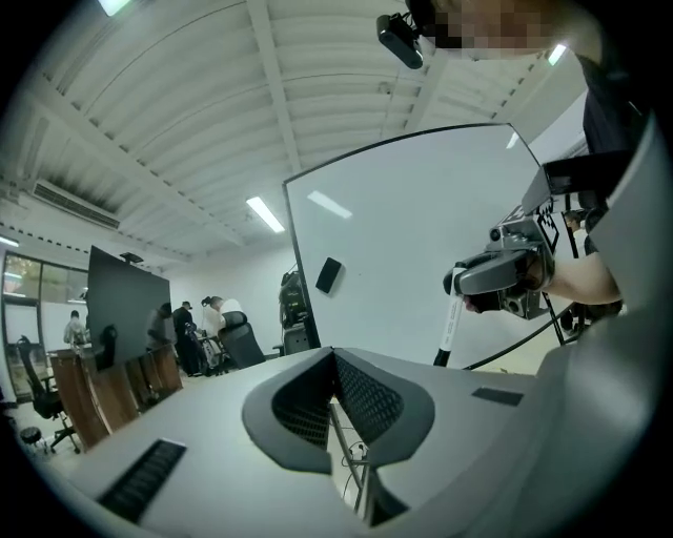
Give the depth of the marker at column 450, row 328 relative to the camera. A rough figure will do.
around 6 inches
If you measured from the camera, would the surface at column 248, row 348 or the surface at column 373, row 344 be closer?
the surface at column 373, row 344
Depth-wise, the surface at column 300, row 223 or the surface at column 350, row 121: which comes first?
the surface at column 300, row 223
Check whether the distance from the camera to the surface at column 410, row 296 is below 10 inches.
no
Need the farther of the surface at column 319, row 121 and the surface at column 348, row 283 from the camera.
the surface at column 319, row 121
